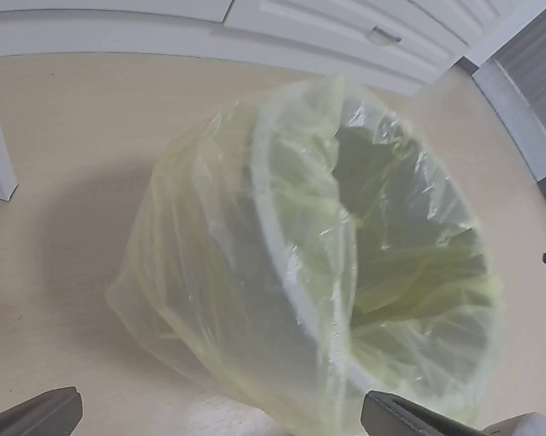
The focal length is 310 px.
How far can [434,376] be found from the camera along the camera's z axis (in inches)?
6.45

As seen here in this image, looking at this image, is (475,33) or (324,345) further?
(475,33)

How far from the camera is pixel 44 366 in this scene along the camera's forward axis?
22.7 centimetres

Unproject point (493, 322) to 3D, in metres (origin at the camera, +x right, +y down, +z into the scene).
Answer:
(0.167, 0.073, 0.203)

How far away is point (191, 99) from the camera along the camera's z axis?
48.8 centimetres

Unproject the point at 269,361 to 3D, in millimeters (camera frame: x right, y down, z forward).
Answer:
(0, 65, 132)

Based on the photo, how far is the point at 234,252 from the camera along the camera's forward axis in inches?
5.20

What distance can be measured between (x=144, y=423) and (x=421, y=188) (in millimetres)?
345

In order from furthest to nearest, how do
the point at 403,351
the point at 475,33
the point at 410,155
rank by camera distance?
the point at 475,33, the point at 410,155, the point at 403,351

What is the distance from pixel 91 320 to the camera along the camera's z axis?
27.1 cm

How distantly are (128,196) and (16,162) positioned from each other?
14.9 centimetres

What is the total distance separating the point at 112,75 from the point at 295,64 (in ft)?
1.353

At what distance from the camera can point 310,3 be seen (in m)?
0.520

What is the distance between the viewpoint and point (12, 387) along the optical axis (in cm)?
20.0

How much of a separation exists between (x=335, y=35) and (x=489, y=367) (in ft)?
2.165

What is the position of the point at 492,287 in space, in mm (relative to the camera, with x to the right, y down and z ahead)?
(181, 52, 226)

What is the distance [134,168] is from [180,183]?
0.880 ft

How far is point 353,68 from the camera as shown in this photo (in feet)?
2.523

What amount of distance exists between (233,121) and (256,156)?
0.031 metres

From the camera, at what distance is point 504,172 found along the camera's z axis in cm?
138.6

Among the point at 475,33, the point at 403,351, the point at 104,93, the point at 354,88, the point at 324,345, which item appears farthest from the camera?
the point at 475,33

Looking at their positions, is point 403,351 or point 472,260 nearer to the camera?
point 403,351

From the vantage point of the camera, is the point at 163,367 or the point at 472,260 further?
the point at 163,367
